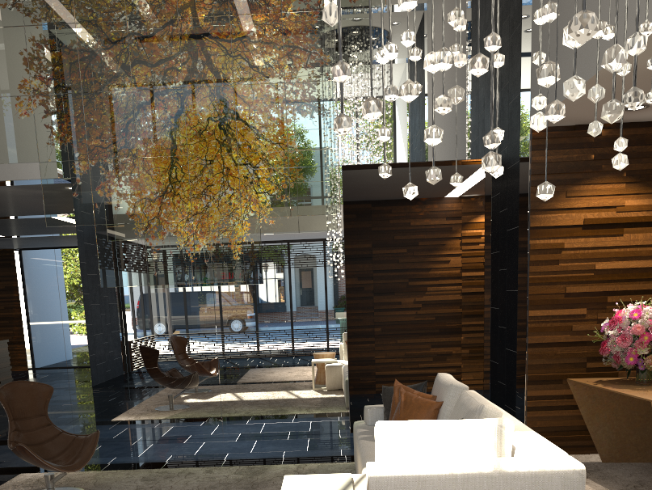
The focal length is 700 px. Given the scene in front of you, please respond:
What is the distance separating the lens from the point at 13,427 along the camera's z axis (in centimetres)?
530

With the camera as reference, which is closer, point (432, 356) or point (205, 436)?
point (205, 436)

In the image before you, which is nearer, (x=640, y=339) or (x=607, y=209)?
(x=640, y=339)

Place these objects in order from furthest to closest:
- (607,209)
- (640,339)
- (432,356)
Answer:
(432,356) > (607,209) > (640,339)

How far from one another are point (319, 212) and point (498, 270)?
6.39ft

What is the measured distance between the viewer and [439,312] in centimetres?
1038

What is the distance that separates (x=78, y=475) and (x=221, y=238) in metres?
2.52

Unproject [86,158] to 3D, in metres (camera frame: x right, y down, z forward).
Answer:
(-2.16, -0.76, 6.68)

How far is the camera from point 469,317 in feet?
34.1

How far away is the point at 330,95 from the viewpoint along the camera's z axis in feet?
22.0

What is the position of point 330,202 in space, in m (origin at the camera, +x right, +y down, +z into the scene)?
(0.04, -0.36, 6.65)

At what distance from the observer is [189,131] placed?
6690mm

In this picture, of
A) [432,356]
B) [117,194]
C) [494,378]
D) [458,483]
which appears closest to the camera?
[458,483]

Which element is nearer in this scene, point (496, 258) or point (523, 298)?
point (523, 298)

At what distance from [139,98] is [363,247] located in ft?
14.9

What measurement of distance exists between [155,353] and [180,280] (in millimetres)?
1290

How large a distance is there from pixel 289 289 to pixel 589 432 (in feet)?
11.0

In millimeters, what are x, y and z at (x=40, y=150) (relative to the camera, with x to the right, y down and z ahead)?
(-2578, -819, 6684)

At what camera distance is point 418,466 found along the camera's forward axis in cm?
322

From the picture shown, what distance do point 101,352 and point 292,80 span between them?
11.2 feet

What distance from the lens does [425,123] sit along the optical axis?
7618 mm

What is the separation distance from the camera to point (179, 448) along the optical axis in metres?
6.94

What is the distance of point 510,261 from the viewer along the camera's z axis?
266 inches
